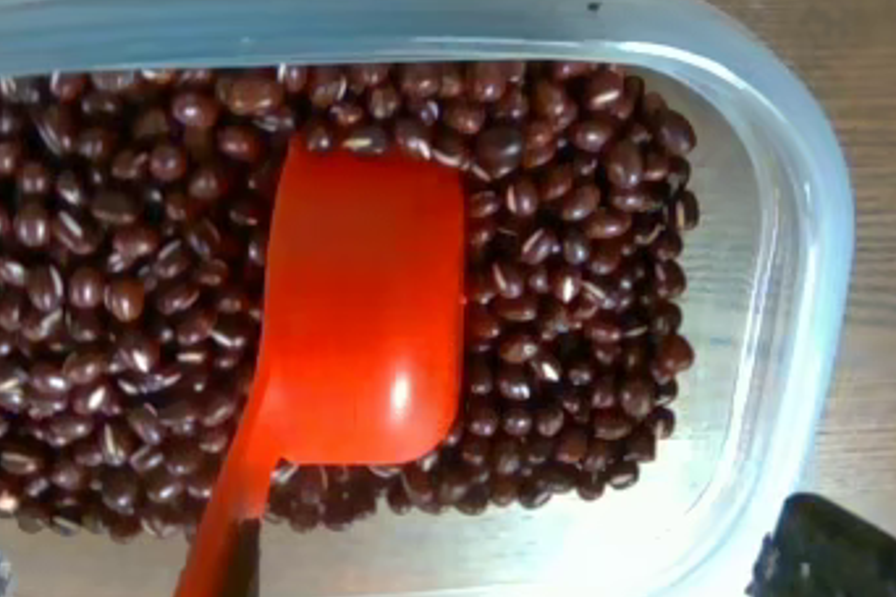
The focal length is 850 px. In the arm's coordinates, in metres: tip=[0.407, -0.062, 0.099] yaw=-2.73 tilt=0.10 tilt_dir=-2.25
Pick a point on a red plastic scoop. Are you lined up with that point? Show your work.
Red plastic scoop: at (352, 404)
Spot straight below the gripper: (367, 358)
Gap right in the image ≈ -0.002 m
Gap up in the image ≈ -0.008 m
Image right, in the arm's axes = (cos(yaw), sin(yaw)) = (cos(-2.73), sin(-2.73)) = (-0.916, -0.400)
Image up, in the arm's axes = (-sin(yaw), cos(yaw)) = (0.400, -0.916)
Move = gap right * image right + gap up * image up = -0.002 * (-0.916, -0.400) + (-0.008) * (0.400, -0.916) = (-0.001, 0.008) m
Target = tip + move = (0.407, -0.062) + (-0.001, 0.008) = (0.406, -0.054) m
Distance to move = sqrt((-0.001)^2 + 0.008^2) = 0.008 m
Lined up (within 0.02 m)? 0.008 < 0.02, so yes
